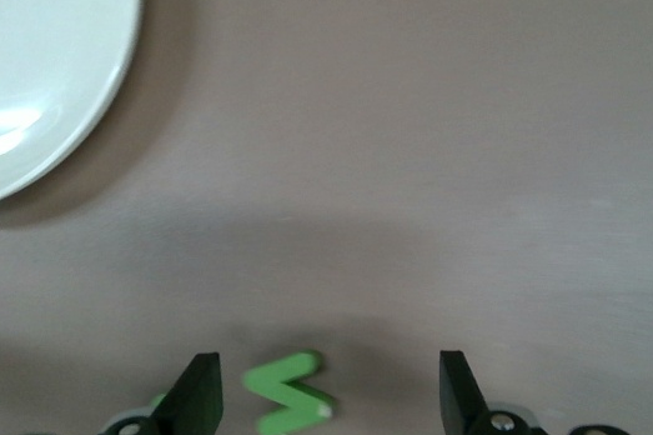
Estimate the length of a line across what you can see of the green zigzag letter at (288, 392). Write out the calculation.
Actual span ≈ 3.1 cm
Edge pixels: (279, 359), (300, 429)
Apparent span = √((300 - 279)² + (429 - 359)²) = 73 px
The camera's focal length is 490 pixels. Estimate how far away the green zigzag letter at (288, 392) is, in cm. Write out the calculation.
Distance = focal length · actual span / apparent span = 490 · 3.1 / 73 = 20.8 cm
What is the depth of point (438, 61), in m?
0.23
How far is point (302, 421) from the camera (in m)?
0.20
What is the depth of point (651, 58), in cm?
21.6
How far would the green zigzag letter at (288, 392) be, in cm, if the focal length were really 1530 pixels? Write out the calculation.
Distance = focal length · actual span / apparent span = 1530 · 3.1 / 73 = 65.0 cm
